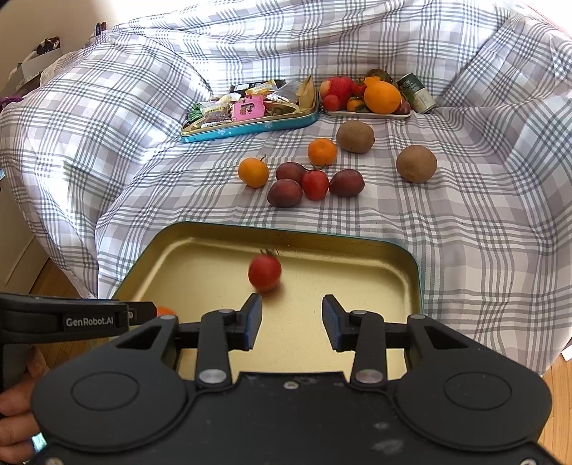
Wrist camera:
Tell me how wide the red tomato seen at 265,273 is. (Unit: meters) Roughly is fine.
Probably around 0.04 meters.
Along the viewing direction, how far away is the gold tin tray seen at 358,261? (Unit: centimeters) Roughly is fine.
29 centimeters, roughly.
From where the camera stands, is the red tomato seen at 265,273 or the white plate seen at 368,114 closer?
It's the red tomato.
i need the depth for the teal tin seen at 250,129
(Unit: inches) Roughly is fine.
19 inches.
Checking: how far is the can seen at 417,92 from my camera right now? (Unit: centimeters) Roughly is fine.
Roughly 49 centimeters.
